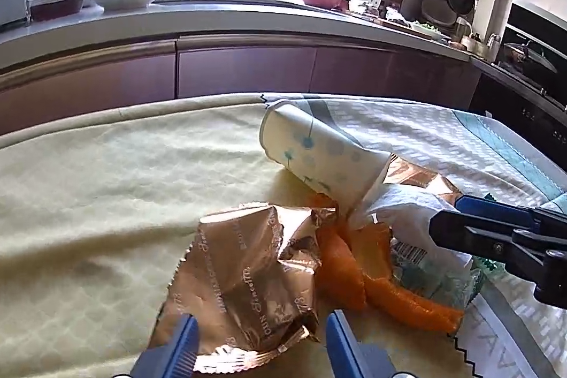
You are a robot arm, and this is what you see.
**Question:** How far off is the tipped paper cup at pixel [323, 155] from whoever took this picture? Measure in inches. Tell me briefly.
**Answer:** About 7.5 inches.

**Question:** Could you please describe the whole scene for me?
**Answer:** A small pile of rubbish, including shiny copper-coloured wrappers, orange peel, clear plastic and a tipped paper cup, lies on a table covered with a pale yellow and patterned cloth. Dark gripper parts reach in from the bottom and right edges. A kitchen counter with cabinets runs along the background.

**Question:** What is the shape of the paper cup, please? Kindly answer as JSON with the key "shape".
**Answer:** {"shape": "tapered cylinder"}

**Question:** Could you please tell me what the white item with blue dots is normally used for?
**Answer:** Holding drinks

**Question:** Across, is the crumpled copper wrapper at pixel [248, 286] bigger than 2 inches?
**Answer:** Yes.

